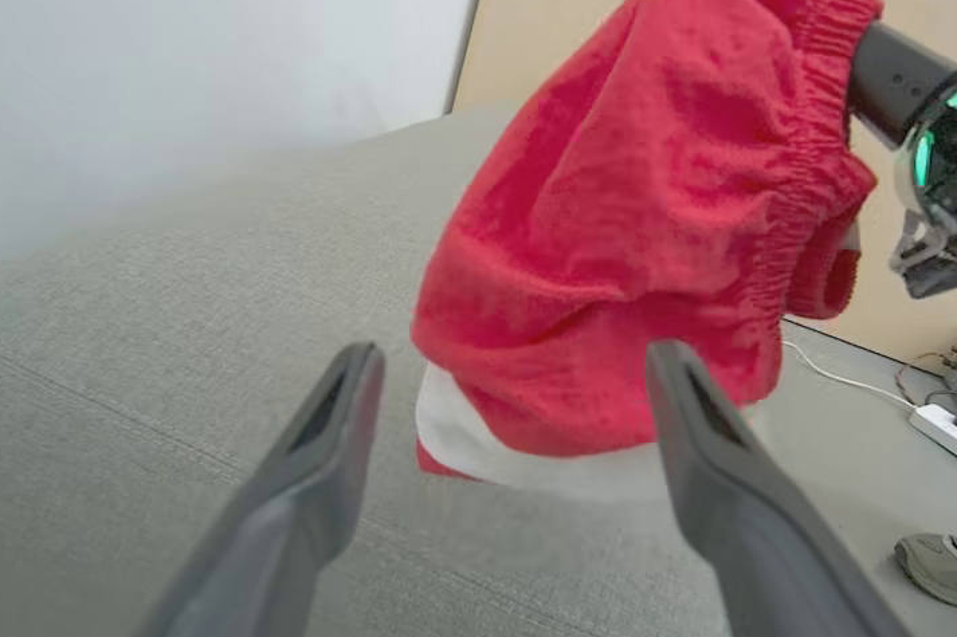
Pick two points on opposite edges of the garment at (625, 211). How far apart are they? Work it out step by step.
True size ≈ 9.5 cm
Edges: (517, 115), (782, 351)
Apparent size = sqrt((782 - 517)^2 + (351 - 115)^2) = 355 px
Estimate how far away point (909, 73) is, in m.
0.178
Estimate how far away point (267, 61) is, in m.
0.879
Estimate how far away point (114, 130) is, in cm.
71.2
